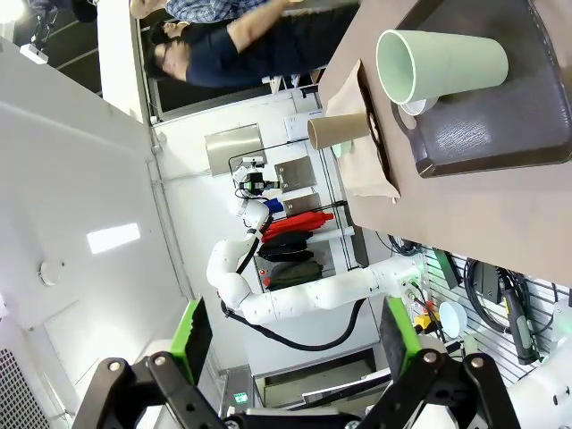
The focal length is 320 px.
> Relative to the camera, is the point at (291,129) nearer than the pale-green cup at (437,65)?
no
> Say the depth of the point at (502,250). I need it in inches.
17.1
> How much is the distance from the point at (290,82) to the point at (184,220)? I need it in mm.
2483
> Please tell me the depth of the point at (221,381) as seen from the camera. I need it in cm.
450.4
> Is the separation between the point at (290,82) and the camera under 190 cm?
no
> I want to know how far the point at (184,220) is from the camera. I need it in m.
4.635
